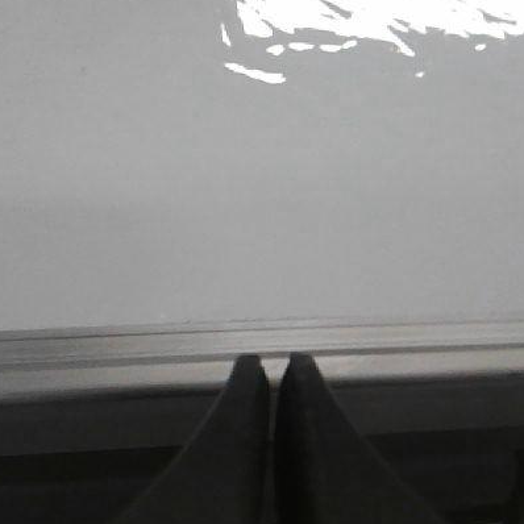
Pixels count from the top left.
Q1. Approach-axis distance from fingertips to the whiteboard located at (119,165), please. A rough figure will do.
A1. 8 cm

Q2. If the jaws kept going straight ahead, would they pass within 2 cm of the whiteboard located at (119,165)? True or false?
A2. false

